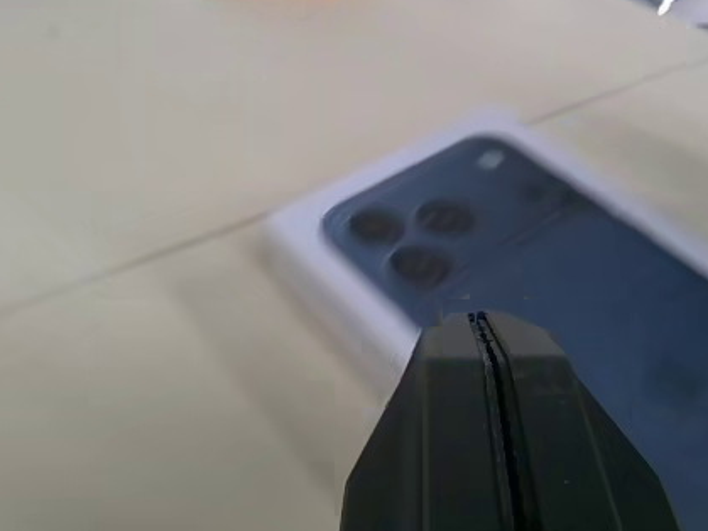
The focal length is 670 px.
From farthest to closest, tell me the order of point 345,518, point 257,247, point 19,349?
1. point 257,247
2. point 19,349
3. point 345,518

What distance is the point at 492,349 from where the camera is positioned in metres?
0.078

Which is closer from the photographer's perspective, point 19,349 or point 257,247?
point 19,349

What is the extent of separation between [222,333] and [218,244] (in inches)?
1.58

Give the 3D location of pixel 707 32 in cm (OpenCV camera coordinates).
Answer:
(30.7, -20.3, 55.6)

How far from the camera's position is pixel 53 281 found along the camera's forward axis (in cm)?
20.5

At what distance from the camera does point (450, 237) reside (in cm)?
17.6

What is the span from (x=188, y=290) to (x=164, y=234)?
0.093 ft

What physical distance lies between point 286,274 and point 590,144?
0.648 feet

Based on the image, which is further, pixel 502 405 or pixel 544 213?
pixel 544 213

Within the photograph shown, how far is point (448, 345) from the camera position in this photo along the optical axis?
0.080 m

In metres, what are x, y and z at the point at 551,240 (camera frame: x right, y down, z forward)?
(0.058, -0.007, 0.193)

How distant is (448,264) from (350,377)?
0.145 feet

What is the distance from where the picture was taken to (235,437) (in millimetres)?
171

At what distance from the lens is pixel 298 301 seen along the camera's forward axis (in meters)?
0.207

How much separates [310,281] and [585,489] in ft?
0.487

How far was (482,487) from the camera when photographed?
0.060 m

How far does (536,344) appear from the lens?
7.8cm

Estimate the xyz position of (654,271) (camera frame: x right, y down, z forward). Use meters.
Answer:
(0.085, 0.002, 0.181)

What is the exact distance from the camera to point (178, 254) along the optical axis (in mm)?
221

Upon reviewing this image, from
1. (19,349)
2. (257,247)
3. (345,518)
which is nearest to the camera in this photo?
(345,518)

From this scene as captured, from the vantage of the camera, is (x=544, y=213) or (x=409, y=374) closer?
(x=409, y=374)
